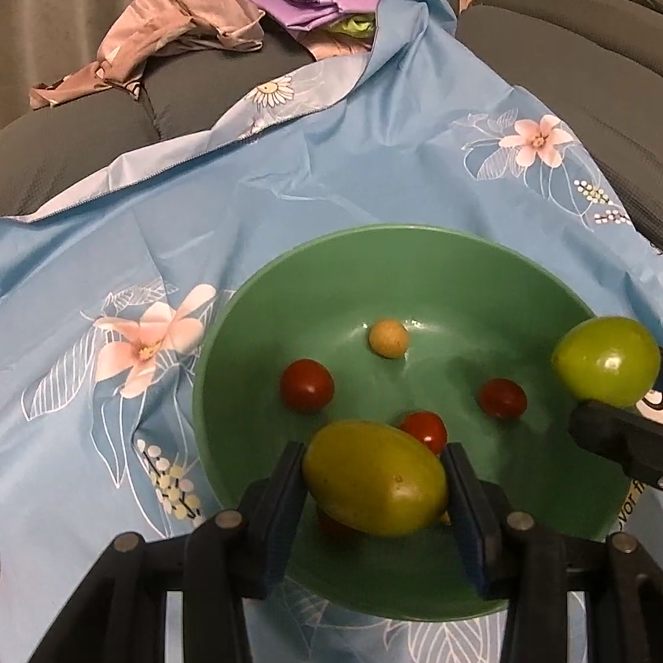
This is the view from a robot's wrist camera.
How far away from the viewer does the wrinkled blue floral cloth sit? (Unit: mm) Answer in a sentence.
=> Judging by eye, the wrinkled blue floral cloth is 190 millimetres from the camera.
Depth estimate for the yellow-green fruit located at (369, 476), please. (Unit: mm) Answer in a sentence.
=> The z-distance from the camera to the yellow-green fruit located at (369, 476) is 93 millimetres.
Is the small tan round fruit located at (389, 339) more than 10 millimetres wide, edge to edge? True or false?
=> true
